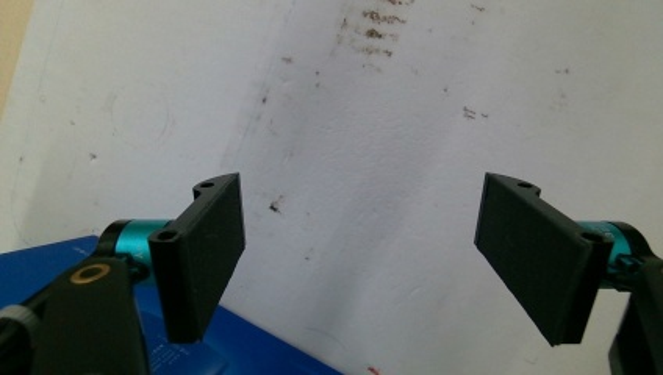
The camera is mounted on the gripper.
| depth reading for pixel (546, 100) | 20.9 centimeters |
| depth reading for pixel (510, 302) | 22.1 centimeters |
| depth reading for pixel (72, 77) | 26.5 centimeters |
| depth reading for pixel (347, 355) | 24.2 centimeters |
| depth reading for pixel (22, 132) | 27.5 centimeters |
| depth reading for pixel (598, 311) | 21.3 centimeters |
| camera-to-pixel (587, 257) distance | 6.5 centimeters |
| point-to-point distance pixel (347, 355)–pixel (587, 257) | 21.0 centimeters |
